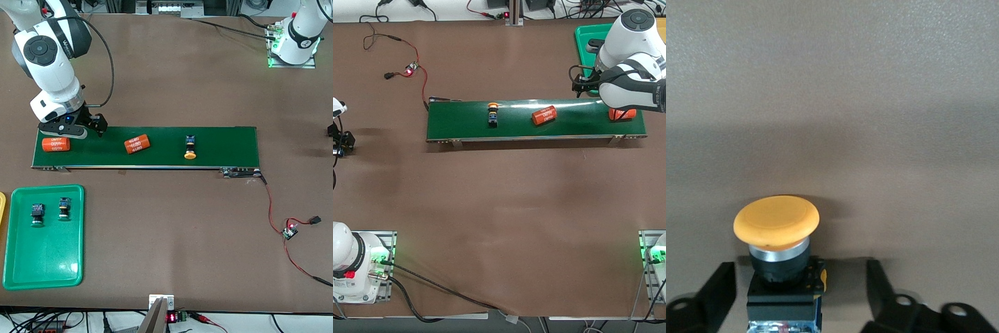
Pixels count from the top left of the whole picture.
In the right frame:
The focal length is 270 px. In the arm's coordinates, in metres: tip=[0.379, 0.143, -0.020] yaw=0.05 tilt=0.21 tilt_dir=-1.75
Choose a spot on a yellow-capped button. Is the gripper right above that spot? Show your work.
Yellow-capped button: at (777, 239)
Where the gripper would land: (801, 271)
Offset right in the image ≈ -0.005 m
Offset up in the image ≈ 0.046 m
Image right, in the arm's axes = (cos(yaw), sin(yaw)) = (cos(0.05), sin(0.05)) = (0.999, 0.050)
Image up, in the arm's axes = (-sin(yaw), cos(yaw)) = (-0.050, 0.999)
Move = offset right × image right + offset up × image up = -0.005 × (0.999, 0.050) + 0.046 × (-0.050, 0.999) = (-0.007, 0.046) m
Goal = tip + move = (0.379, 0.143) + (-0.007, 0.046) = (0.372, 0.189) m
Distance to move = √((-0.007)² + 0.046²) = 0.047 m
Lined up (within 0.02 m)? 0.047 ≥ 0.02, so no
